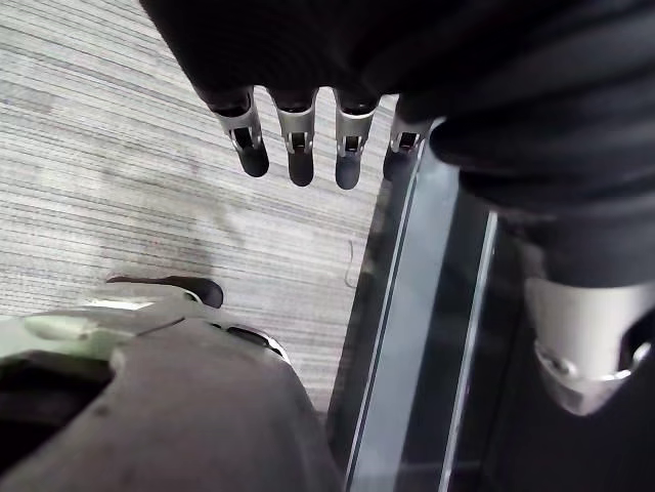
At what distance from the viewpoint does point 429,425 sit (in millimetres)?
611

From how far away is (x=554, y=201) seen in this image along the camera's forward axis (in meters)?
0.065

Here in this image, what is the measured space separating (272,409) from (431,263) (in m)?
0.532

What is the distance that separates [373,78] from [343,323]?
2.109ft

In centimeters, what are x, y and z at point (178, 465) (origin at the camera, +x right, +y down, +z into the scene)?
(-3.3, 4.3, 6.4)

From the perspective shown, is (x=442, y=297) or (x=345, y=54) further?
(x=442, y=297)

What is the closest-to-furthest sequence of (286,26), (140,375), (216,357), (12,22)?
(286,26)
(140,375)
(216,357)
(12,22)

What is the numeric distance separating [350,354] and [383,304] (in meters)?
0.199

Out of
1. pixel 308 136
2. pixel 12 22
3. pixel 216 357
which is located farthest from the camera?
pixel 12 22

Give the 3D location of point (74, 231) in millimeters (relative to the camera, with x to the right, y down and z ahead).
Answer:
(-417, -38, 495)

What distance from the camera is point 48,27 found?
45.7 centimetres

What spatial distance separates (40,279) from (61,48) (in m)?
0.353

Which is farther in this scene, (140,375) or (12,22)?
(12,22)

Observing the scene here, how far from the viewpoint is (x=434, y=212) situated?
1.919ft

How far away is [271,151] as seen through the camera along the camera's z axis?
0.598 meters

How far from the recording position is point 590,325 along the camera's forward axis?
0.276 ft

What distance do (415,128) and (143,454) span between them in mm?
121

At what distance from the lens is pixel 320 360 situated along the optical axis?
2.203ft

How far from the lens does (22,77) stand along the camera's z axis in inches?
17.77

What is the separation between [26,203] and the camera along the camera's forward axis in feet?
1.538

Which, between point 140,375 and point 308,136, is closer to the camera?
point 140,375

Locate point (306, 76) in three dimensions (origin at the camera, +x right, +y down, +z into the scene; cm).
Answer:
(-0.8, -4.4, 7.7)
